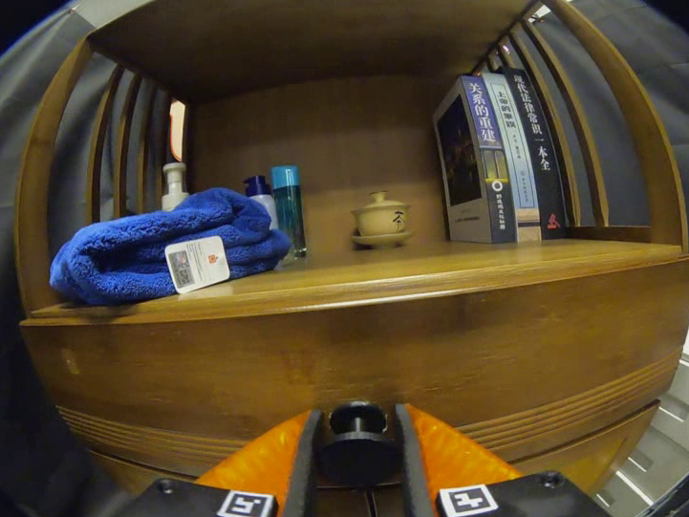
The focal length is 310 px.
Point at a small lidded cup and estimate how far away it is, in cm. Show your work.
Location: (380, 218)
Edges: (354, 222), (406, 217)
Size in pixels = √((406 - 354)² + (222 - 217)²) = 52 px
Actual size ≈ 7.2 cm
Distance = focal length · actual size / size in pixels = 310 · 7.2 / 52 = 42.9 cm
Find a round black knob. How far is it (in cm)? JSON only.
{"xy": [357, 442], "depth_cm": 11.4}
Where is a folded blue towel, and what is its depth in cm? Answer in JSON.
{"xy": [168, 251], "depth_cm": 17.4}
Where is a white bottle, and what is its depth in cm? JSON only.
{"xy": [175, 184], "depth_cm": 38.5}
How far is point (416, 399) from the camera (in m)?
0.153
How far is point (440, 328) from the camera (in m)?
0.149
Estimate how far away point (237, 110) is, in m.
0.465
